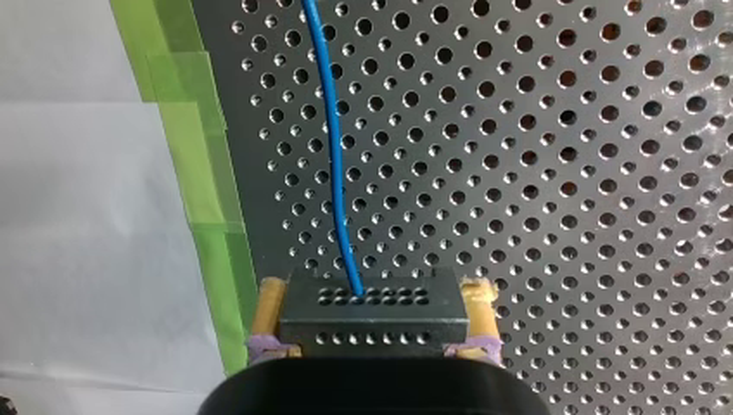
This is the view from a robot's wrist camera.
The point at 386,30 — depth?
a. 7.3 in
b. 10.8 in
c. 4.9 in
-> b
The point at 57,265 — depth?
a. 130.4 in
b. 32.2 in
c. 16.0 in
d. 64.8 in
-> c
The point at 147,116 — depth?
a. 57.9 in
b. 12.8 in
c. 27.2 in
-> b
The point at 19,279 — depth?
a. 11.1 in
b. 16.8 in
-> b
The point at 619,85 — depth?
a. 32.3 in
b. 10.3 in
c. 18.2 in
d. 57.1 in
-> b
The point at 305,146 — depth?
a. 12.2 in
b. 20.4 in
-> a
